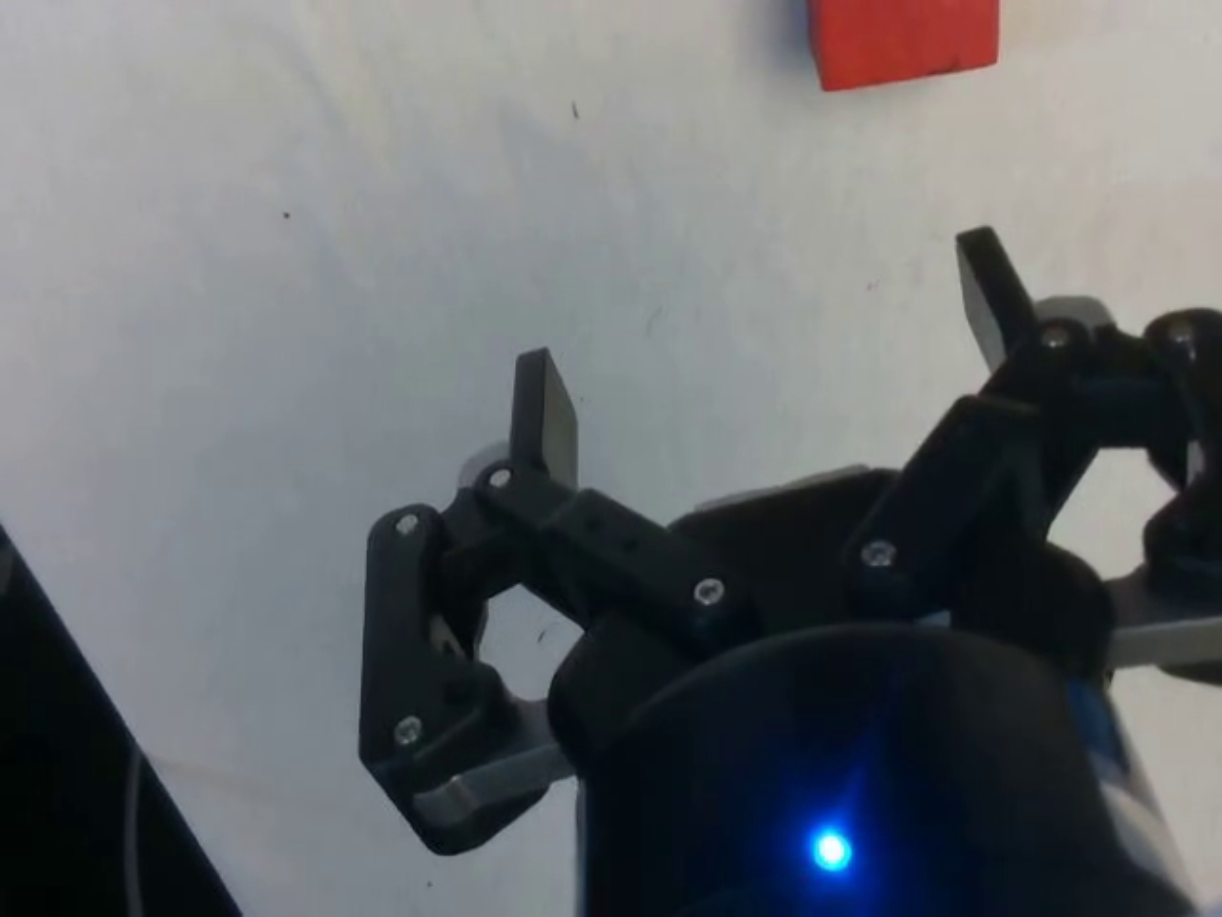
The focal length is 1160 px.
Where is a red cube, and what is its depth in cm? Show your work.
Position in the image: (867, 42)
Endpoints: (812, 44), (997, 44)
Size in pixels = 997 - 812 = 185 px
True size: about 5.1 cm
Depth = focal length * true size / size in pixels = 1160 * 5.1 / 185 = 32.0 cm
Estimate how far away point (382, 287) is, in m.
0.439
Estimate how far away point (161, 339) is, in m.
0.458
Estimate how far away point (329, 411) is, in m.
0.475
